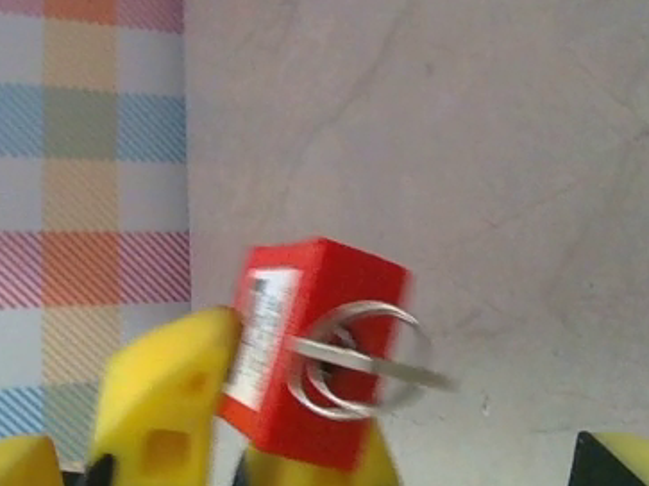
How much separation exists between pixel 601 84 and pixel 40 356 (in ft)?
2.25

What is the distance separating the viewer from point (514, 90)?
340 millimetres

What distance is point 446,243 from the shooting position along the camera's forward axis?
390 mm

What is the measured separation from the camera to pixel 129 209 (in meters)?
0.85

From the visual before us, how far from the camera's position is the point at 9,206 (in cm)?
78.9

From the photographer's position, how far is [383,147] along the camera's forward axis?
44.7 cm

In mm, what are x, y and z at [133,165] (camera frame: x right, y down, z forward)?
(-237, -97, 859)

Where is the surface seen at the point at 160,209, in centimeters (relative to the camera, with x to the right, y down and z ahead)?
(-20.5, -4.2, 86.9)

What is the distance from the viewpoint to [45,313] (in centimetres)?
79.4

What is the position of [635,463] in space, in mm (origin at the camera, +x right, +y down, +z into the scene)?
(35, 25, 81)

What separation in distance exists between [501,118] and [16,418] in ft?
2.13

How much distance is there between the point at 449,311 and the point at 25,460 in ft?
1.06

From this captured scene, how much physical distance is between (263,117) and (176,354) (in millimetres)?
495

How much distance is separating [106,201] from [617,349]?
676mm

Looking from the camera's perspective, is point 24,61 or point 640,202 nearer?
point 640,202

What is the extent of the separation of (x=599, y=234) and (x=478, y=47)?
0.405ft

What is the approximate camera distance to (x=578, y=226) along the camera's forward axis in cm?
30.7

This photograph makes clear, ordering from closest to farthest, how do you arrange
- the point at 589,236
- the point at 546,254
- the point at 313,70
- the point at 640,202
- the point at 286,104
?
1. the point at 640,202
2. the point at 589,236
3. the point at 546,254
4. the point at 313,70
5. the point at 286,104

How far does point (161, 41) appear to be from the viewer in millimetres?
893

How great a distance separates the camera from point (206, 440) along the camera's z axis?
0.479 ft

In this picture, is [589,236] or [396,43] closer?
[589,236]

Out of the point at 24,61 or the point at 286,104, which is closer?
the point at 286,104

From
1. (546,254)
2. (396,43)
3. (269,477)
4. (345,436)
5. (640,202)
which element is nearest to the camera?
(345,436)
